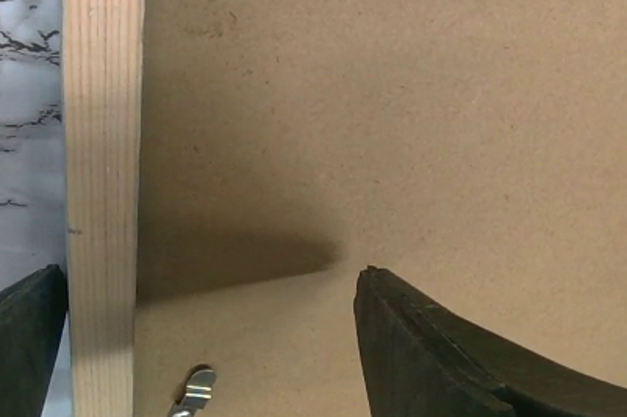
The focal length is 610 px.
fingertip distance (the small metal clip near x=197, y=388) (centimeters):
4
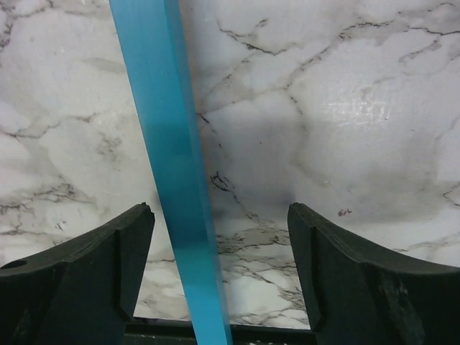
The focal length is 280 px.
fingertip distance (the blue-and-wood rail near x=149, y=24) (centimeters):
9
